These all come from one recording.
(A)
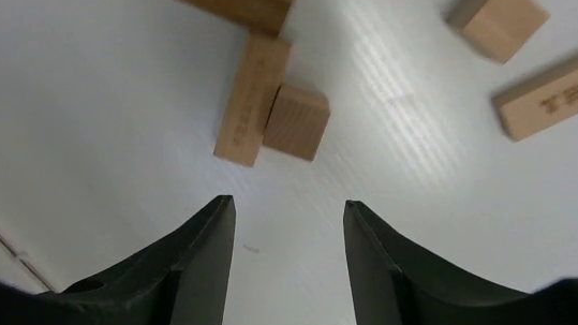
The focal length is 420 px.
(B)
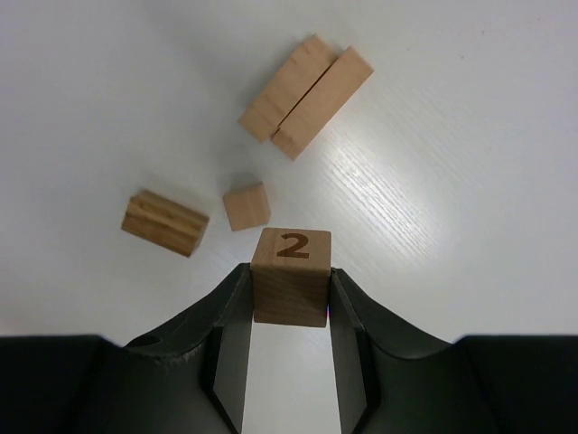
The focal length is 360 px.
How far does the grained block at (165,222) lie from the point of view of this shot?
Approx. 27.9 cm.

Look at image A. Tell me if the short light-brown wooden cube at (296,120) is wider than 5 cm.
No.

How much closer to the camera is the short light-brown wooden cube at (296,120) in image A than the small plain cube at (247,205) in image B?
5.3 cm.

